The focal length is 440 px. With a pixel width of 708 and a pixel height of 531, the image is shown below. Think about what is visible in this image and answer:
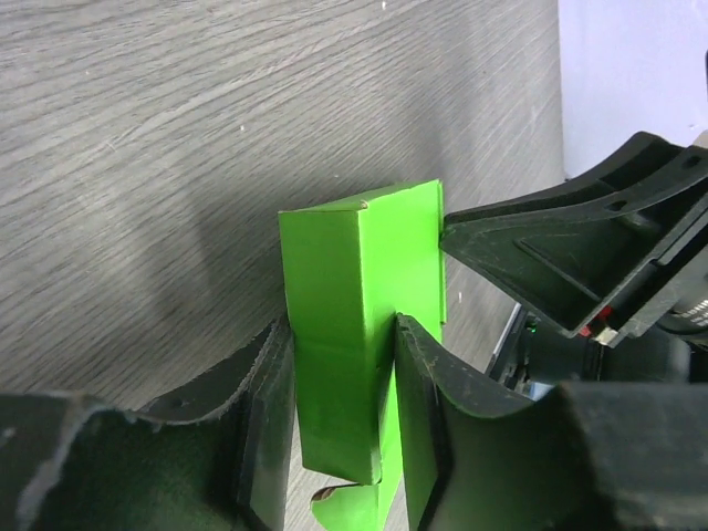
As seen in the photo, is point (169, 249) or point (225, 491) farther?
point (169, 249)

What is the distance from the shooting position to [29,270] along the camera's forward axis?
0.102 metres

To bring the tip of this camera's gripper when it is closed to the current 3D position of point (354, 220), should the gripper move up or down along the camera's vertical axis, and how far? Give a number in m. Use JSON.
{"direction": "up", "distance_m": 0.030}

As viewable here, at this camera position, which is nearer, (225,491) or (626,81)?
(225,491)

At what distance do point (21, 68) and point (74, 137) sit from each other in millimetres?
17

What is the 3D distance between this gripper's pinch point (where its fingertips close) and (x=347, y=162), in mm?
82

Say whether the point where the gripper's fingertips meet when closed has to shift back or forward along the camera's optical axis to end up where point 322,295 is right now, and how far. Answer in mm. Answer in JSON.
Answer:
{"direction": "back", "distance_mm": 28}

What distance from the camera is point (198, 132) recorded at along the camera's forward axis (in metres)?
0.135

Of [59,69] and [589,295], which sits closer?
[59,69]

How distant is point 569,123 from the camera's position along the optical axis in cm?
56.7

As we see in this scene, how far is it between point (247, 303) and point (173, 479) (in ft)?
0.355

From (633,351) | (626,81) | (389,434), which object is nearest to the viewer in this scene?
(389,434)

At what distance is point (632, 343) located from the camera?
1.160 ft

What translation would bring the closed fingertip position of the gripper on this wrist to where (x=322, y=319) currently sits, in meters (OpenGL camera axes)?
(-0.006, 0.004, 0.027)

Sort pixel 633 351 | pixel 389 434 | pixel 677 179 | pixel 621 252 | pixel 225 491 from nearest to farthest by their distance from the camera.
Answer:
1. pixel 225 491
2. pixel 389 434
3. pixel 677 179
4. pixel 621 252
5. pixel 633 351

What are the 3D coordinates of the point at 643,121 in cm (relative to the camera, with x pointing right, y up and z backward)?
(35.3, 18.0, -52.6)

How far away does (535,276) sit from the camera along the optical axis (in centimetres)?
21.8

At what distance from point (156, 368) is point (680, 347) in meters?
0.383

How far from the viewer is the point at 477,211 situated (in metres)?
0.233

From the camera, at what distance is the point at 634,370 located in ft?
1.144

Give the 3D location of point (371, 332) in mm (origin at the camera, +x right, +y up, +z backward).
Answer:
(4, -18, -121)

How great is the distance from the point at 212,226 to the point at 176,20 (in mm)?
61

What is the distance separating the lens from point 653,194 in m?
0.183

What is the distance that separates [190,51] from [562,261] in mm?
182

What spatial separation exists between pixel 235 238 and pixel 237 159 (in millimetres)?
27

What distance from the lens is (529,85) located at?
0.413m

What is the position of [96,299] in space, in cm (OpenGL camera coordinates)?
(-6.9, -0.8, -11.5)
